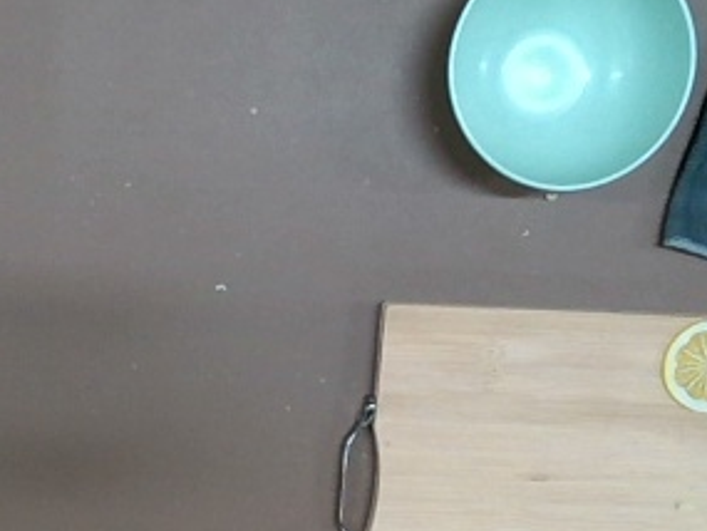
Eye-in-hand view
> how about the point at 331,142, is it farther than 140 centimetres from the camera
no
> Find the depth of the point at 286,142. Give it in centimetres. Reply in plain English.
Roughly 59.4 centimetres.
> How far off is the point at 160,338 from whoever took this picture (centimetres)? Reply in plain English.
Its depth is about 59.4 centimetres.
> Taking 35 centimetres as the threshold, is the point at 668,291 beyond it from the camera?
yes
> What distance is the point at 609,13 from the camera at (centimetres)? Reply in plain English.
The point at 609,13 sits about 58.7 centimetres away.
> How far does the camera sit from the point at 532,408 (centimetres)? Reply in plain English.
Around 61.9 centimetres.
